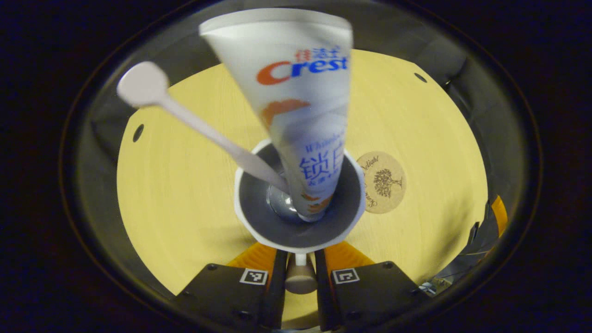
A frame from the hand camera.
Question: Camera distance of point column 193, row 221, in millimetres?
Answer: 140

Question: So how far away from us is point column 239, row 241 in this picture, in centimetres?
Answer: 14.2

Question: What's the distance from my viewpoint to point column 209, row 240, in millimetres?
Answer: 136

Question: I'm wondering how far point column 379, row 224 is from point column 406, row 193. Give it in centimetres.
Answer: 6.3

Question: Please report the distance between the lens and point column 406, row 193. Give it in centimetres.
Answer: 15.6

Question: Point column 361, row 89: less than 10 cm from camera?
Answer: No.

